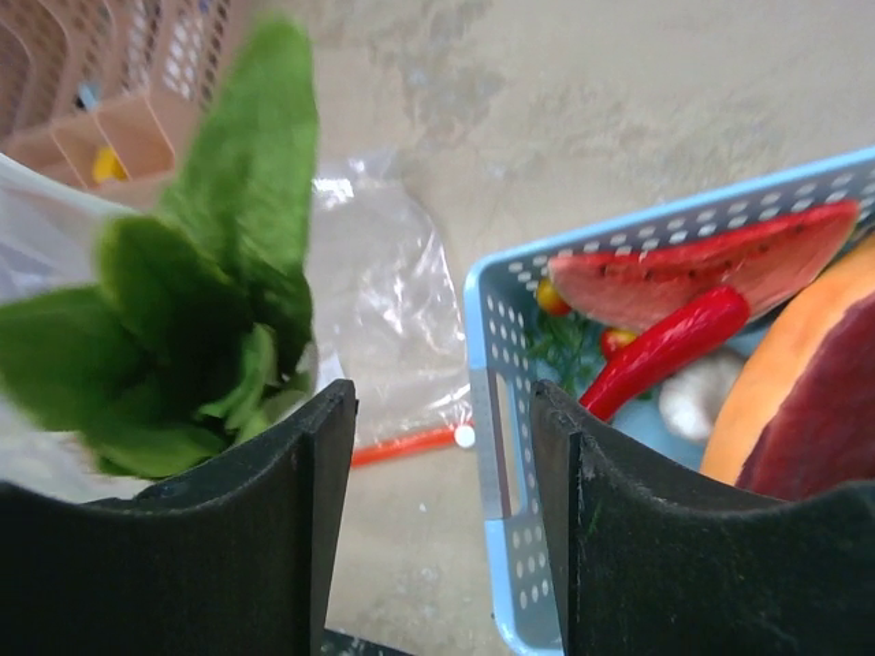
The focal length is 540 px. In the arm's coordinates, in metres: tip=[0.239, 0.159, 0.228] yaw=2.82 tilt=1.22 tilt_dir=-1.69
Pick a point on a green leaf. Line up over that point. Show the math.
Green leaf: pixel (69, 354)
Going straight down, the gripper lands at: (610, 444)
Offset right in the picture ≈ -0.076 m
Offset up in the picture ≈ 0.007 m
Picture right, in the arm's axes = (cos(yaw), sin(yaw)) = (cos(2.82), sin(2.82)) = (-0.949, 0.316)
Picture up, in the arm's axes = (-sin(yaw), cos(yaw)) = (-0.316, -0.949)
Move = offset right × picture right + offset up × picture up = -0.076 × (-0.949, 0.316) + 0.007 × (-0.316, -0.949) = (0.070, -0.031) m
Target = tip + move = (0.239, 0.159) + (0.070, -0.031) = (0.309, 0.128) m
Length of the move = √(0.070² + (-0.031)²) = 0.077 m
Lined up before the move (within 0.02 m)? 0.077 ≥ 0.02, so no
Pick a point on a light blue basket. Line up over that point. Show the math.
Light blue basket: pixel (502, 280)
Going straight down, the gripper lands at: (610, 444)
Offset right in the picture ≈ -0.042 m
Offset up in the picture ≈ 0.095 m
Picture right, in the arm's axes = (cos(yaw), sin(yaw)) = (cos(2.82), sin(2.82)) = (-0.949, 0.316)
Picture up, in the arm's axes = (-sin(yaw), cos(yaw)) = (-0.316, -0.949)
Move = offset right × picture right + offset up × picture up = -0.042 × (-0.949, 0.316) + 0.095 × (-0.316, -0.949) = (0.010, -0.103) m
Target = tip + move = (0.239, 0.159) + (0.010, -0.103) = (0.249, 0.056) m
Length of the move = √(0.010² + (-0.103)²) = 0.103 m
Lined up before the move (within 0.02 m)? 0.103 ≥ 0.02, so no
